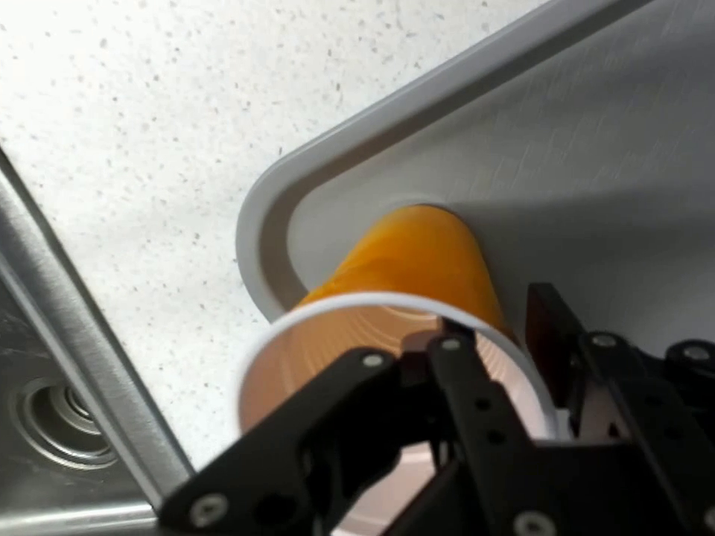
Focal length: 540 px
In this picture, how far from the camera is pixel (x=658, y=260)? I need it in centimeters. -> I'd estimate 24.0 cm.
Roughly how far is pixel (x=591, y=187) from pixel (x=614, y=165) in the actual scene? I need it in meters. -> My estimate is 0.013 m.
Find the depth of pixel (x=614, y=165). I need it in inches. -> I'd say 8.8 in.
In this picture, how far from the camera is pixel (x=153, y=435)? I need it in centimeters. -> It's 34.9 cm away.
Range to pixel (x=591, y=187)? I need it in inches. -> Depth: 9.0 in.
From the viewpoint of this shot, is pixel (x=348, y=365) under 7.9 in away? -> Yes.
